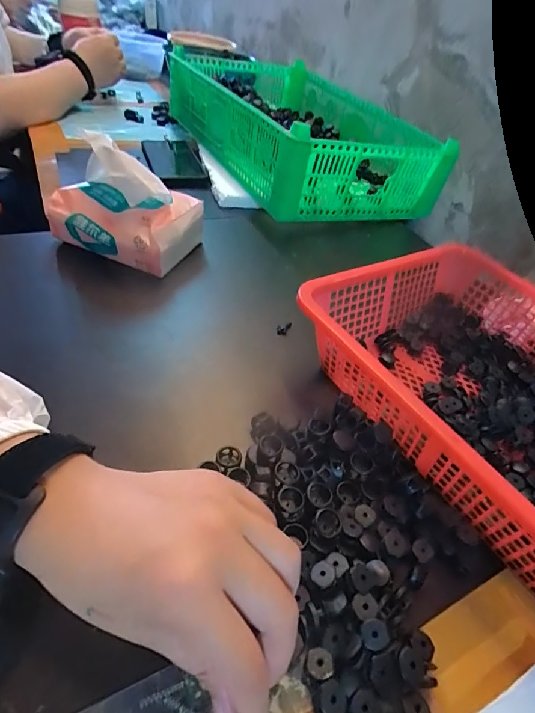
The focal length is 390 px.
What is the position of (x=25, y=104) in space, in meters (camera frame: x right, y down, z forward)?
(-0.406, -0.422, 0.659)

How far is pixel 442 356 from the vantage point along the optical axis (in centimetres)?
37.2

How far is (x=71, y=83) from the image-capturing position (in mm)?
710

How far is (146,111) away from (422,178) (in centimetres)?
60.0

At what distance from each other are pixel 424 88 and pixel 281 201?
14.63 inches

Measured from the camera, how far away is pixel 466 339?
38.2 cm

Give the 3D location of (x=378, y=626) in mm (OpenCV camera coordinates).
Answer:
(55, 134, 195)

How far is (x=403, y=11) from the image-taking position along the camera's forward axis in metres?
0.658

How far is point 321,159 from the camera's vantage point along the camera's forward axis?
1.580ft

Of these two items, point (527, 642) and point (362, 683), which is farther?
point (527, 642)

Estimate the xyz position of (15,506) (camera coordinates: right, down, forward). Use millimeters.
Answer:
(-108, 64, 169)

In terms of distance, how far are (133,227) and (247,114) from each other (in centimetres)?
26.7

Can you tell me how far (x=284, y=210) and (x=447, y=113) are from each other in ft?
1.135

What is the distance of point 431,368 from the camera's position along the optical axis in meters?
0.366

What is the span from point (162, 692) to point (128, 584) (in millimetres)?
74

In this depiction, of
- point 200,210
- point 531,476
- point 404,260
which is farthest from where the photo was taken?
point 200,210

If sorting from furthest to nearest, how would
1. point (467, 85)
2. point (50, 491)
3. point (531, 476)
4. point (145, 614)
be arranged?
point (467, 85), point (531, 476), point (50, 491), point (145, 614)

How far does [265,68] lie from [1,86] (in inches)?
19.35

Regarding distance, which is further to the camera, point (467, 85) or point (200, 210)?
point (467, 85)

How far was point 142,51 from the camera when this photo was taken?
102.1 centimetres

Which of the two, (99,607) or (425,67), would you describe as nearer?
(99,607)

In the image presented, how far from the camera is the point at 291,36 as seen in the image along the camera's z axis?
97.4cm

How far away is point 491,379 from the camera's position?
1.159 feet
